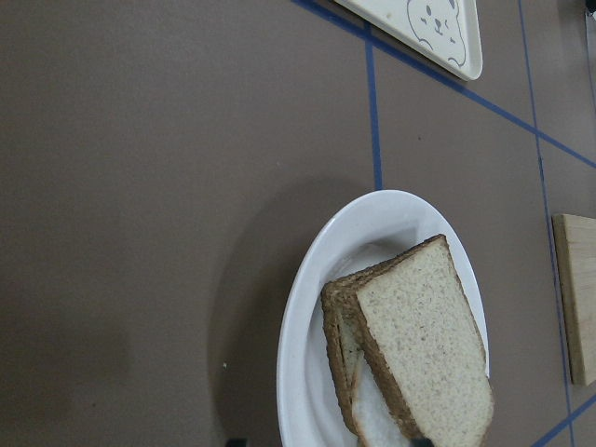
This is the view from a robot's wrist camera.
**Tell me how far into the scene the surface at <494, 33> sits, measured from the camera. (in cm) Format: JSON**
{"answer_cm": 56.1}

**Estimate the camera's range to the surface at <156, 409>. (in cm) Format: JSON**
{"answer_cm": 20.1}

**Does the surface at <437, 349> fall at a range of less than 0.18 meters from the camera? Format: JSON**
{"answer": false}

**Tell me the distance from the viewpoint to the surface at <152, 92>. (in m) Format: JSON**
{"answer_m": 0.220}

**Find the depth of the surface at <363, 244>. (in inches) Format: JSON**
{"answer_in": 11.3}

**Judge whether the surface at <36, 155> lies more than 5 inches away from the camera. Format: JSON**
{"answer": true}

